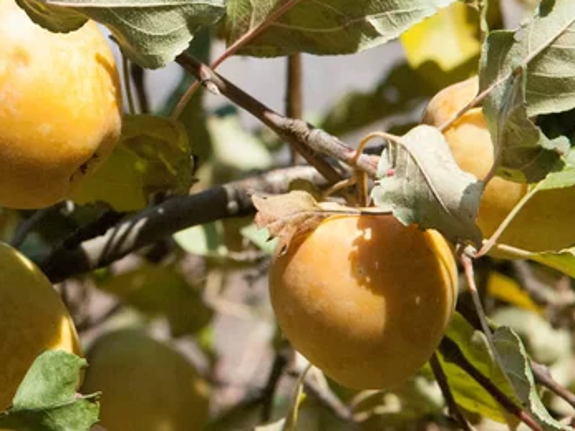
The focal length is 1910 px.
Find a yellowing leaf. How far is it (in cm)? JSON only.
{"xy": [141, 164], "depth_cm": 64.2}
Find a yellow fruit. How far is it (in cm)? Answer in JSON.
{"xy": [2, 98], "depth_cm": 53.4}
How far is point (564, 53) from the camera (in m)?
0.56
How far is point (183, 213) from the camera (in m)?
0.68
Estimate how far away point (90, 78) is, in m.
0.55
